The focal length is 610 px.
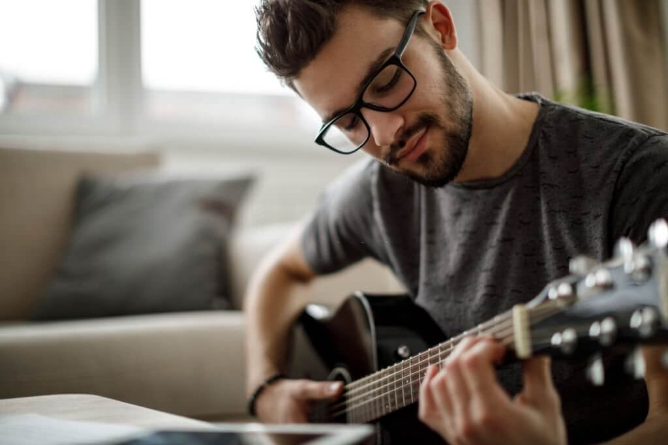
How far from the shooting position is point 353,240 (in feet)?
4.26

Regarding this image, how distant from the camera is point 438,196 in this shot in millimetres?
1070

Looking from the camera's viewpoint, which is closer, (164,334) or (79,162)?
(164,334)

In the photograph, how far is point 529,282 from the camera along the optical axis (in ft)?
2.97

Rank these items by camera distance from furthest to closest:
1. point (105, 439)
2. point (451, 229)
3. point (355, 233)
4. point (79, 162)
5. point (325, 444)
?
point (79, 162) > point (355, 233) > point (451, 229) > point (105, 439) > point (325, 444)

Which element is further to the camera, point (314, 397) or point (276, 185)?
point (276, 185)

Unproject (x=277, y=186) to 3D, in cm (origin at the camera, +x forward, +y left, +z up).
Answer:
(271, 25, 16)

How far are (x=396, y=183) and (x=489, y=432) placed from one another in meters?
0.63

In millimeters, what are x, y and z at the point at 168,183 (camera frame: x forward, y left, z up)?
(1926, 523, 123)

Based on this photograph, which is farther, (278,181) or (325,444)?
(278,181)

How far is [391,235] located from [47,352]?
2.39ft

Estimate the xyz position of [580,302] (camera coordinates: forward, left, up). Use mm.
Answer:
(550, -223, -72)

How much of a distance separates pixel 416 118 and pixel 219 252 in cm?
105

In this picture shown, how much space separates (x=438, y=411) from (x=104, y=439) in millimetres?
340

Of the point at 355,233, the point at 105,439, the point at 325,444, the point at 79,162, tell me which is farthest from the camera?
the point at 79,162

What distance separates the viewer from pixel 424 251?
1081 mm

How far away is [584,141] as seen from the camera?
2.82 ft

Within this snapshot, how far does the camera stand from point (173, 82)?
9.14 feet

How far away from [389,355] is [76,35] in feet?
7.50

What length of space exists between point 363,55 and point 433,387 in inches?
19.3

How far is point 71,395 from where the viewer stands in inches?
32.1

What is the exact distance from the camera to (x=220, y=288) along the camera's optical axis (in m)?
1.76

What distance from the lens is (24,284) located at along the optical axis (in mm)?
1829
